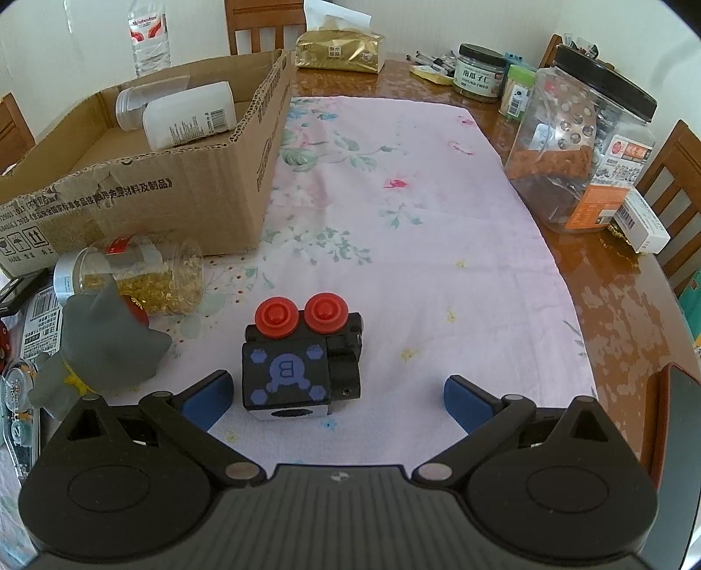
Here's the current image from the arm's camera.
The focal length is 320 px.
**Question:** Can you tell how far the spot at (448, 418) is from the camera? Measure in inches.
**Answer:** 5.6 in.

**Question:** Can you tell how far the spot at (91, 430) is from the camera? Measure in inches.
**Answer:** 2.6 in.

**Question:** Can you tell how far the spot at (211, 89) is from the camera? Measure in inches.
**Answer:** 9.3 in.

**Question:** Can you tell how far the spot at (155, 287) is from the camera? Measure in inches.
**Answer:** 5.7 in.

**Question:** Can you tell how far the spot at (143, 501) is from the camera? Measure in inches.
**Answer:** 1.6 in.

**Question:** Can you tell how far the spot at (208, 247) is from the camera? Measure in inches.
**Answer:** 7.1 in.

